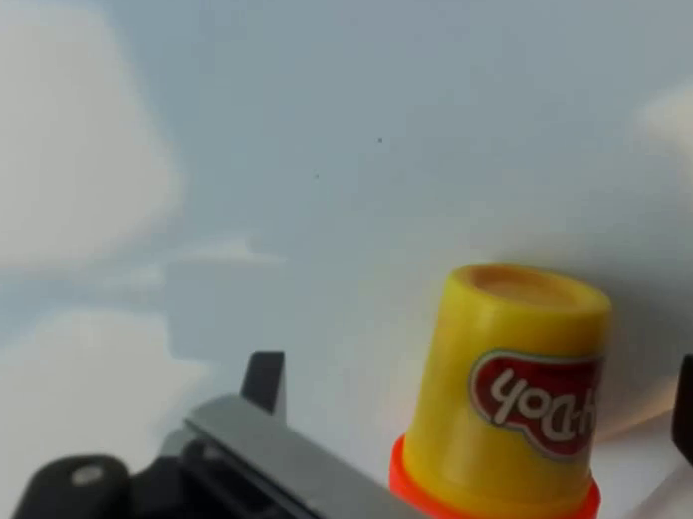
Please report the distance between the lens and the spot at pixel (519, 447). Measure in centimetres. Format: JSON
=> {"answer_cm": 15.8}
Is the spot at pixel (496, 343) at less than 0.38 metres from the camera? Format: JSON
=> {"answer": true}
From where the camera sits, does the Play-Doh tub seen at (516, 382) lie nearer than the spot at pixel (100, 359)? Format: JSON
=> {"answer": true}
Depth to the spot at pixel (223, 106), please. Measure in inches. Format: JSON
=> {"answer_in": 7.0}
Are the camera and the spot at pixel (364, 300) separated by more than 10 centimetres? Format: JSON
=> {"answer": true}
